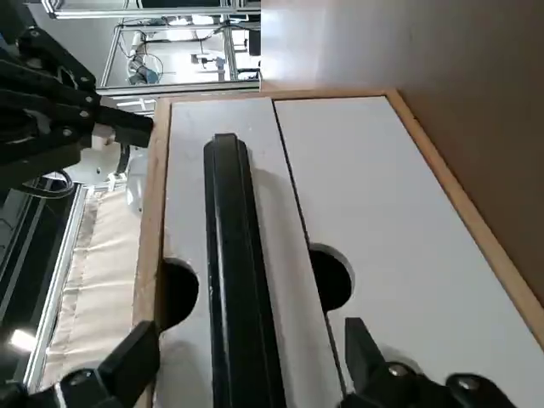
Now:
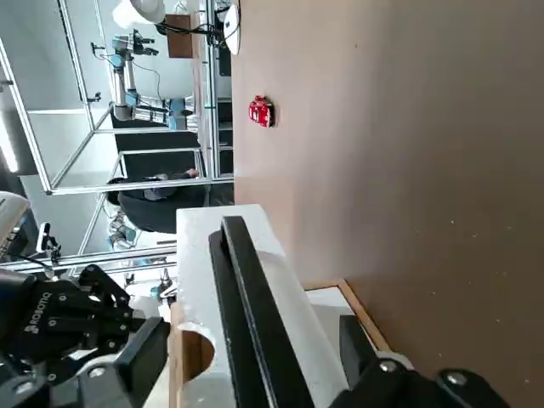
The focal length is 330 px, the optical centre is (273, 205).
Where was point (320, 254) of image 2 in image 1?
[363, 63]
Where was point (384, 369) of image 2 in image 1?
on the gripper
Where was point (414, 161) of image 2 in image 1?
out of view
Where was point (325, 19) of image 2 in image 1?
out of view
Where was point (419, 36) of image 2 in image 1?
out of view
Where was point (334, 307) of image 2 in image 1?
[377, 119]
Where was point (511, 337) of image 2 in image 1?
out of view
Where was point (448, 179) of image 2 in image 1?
out of view
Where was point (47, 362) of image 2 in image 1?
out of view
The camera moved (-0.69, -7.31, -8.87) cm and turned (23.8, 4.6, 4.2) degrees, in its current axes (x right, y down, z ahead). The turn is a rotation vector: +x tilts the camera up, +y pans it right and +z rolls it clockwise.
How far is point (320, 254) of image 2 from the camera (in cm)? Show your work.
In image 1: (363, 63)
Lens distortion: small
With the camera's turn undone = (363, 63) rotated by (-23.8, -4.6, -4.2) degrees = (324, 204)
Disparity in y = 204 - 254 = -50 px
Pixels from centre = 204 - 205 = -1 px
Depth = (focal length × move down - pixels from centre × move ahead) / disparity = (330 × (-7.31) - (-1) × (-8.87)) / (-50) = (-2412.3 - 8.87) / (-50) = -2421.17 / (-50) = 48.4 cm
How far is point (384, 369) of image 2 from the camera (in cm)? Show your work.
In image 1: it moves with the camera, so can't triangulate
Depth ≈ 9.7 cm
